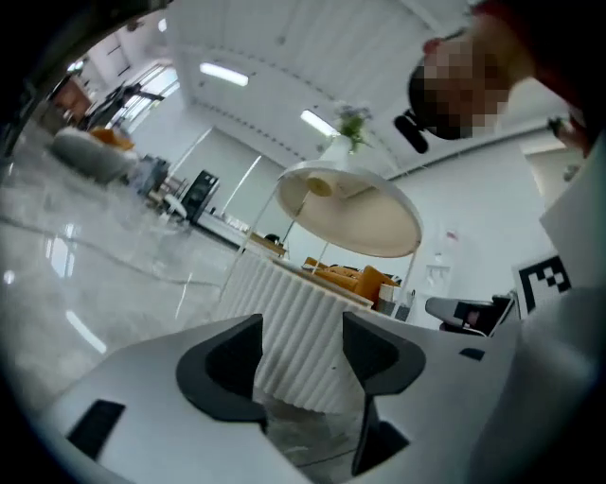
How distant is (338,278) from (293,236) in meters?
2.12

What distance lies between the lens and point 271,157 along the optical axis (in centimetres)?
331.0

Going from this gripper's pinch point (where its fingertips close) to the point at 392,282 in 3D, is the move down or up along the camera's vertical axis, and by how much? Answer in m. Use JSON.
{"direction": "down", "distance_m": 0.399}

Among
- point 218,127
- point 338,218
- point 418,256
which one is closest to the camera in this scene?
point 338,218

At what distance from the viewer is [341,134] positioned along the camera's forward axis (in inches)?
17.17

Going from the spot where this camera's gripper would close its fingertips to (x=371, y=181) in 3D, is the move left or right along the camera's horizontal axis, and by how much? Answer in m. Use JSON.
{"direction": "right", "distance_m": 0.135}

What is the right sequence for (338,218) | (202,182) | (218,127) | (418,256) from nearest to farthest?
1. (338,218)
2. (418,256)
3. (202,182)
4. (218,127)

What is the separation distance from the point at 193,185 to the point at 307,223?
9.282 ft

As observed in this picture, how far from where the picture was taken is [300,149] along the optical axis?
321.4 cm

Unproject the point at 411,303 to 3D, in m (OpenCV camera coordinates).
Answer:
(0.988, 0.557, 1.066)

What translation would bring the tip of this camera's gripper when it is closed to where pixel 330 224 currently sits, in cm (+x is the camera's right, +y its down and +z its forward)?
(10.8, -13.2, 48.0)

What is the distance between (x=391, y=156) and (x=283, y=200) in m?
2.81

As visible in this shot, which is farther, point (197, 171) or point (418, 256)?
point (197, 171)

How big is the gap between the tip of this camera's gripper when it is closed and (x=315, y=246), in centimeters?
365.3

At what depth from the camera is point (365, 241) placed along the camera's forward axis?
0.56m

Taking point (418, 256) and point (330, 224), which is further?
point (418, 256)

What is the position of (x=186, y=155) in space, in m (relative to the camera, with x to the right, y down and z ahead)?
(-2.959, -2.226, 2.669)

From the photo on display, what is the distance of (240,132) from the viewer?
3016 millimetres

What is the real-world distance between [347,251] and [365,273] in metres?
1.51

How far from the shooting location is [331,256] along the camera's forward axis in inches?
128.00

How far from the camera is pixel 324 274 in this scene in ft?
6.47

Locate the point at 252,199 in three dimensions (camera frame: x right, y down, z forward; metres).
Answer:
(-1.257, -1.074, 3.343)

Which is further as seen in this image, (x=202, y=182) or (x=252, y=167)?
(x=252, y=167)

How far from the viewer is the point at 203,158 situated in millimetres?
2849

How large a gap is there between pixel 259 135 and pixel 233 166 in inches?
43.44

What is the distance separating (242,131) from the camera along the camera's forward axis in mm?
3024

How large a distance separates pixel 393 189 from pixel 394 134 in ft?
8.84
